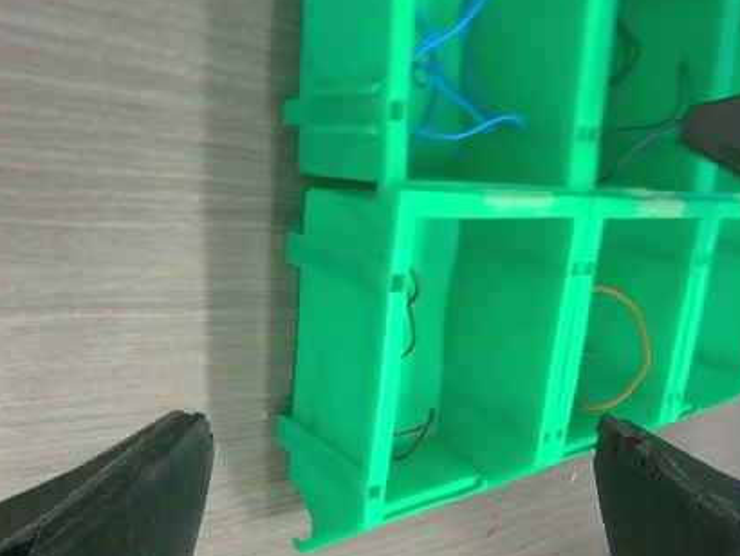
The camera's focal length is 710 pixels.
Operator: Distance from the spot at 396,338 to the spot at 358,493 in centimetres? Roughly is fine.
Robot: About 7 cm.
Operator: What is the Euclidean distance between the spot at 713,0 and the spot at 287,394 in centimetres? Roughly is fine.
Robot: About 31 cm.
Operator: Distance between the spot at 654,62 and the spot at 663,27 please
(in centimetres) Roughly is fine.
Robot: About 2 cm.
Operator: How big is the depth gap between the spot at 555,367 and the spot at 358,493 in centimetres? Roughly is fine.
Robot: About 5 cm.
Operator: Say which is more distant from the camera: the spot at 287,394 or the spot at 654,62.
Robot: The spot at 654,62.
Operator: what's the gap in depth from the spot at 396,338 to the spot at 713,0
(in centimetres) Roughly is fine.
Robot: About 11 cm.
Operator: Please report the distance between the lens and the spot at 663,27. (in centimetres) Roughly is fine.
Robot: About 41 cm.
